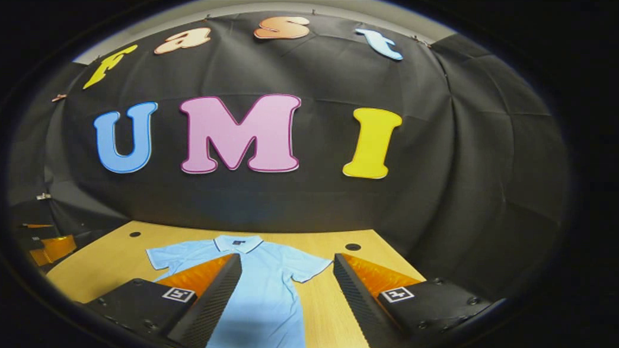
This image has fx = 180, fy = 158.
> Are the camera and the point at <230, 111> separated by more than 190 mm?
Yep
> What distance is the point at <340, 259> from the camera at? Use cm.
It's 13.0 cm away.
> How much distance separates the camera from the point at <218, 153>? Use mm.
It's roughly 488 mm from the lens.
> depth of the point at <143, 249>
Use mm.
Roughly 357 mm from the viewpoint.
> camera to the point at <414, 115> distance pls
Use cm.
Looks like 55.7 cm.
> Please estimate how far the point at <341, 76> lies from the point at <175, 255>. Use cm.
Estimated: 82.2 cm.
